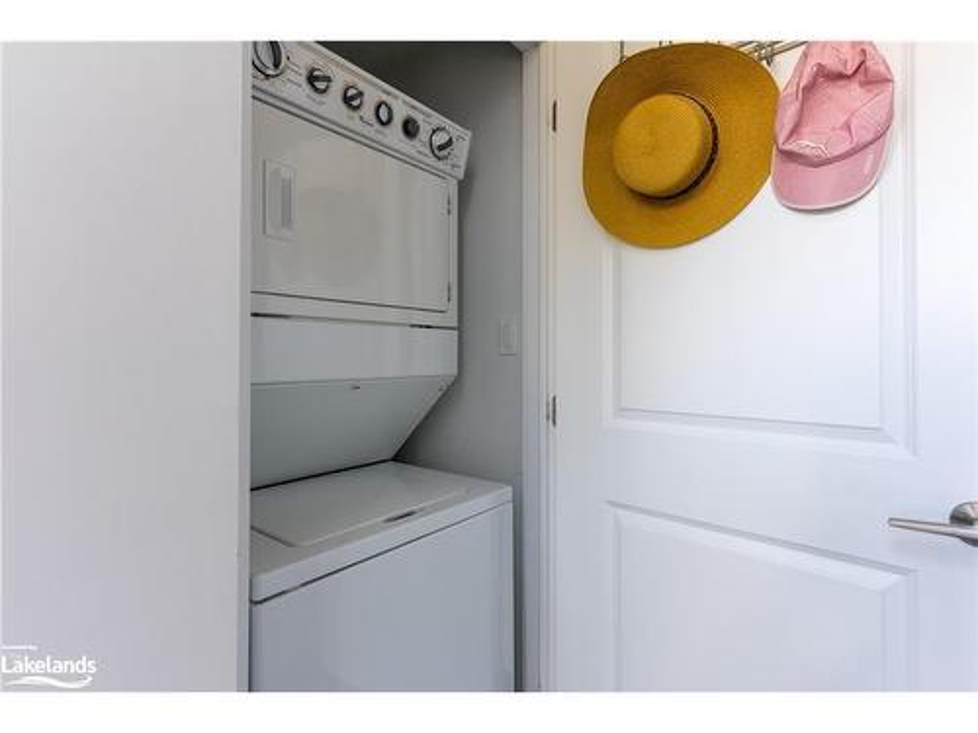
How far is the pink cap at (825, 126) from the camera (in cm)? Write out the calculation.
Opposite edges: (842, 40), (826, 211)
Physical size ≈ 36.3 cm
Size in pixels = sqrt((842 - 826)^2 + (211 - 40)^2) = 172 px
Focal length ≈ 450 px
Distance from the camera = focal length * physical size / size in pixels = 450 * 36.3 / 172 = 95.0 cm
